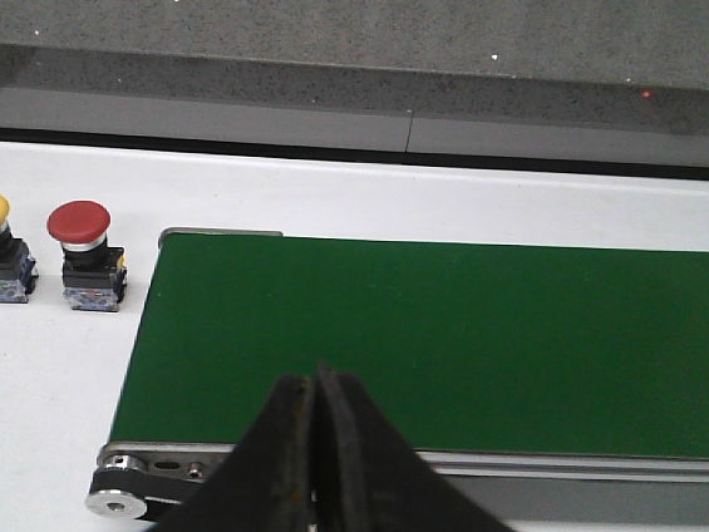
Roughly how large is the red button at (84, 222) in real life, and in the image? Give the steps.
True span ≈ 3.8 cm
Opposite edges: (48, 222), (109, 222)
Apparent span = 109 - 48 = 61 px
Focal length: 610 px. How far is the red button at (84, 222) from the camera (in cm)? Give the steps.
Distance from the camera = focal length · true span / apparent span = 610 · 3.8 / 61 = 38.0 cm
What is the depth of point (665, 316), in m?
0.37
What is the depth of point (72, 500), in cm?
34.4
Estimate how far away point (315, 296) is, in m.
0.37
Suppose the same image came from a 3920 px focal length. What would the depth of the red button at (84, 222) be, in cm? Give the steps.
Distance from the camera = focal length · true span / apparent span = 3920 · 3.8 / 61 = 244.2 cm
